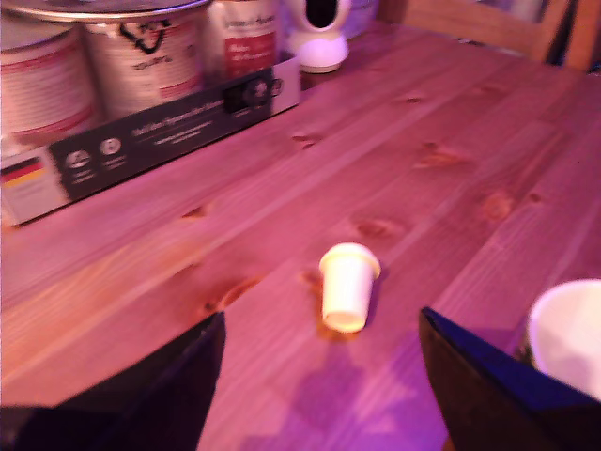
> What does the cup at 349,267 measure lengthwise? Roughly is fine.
52 millimeters.
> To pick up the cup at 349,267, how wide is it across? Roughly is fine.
28 millimeters.
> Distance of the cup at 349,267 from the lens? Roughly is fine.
251 millimeters.
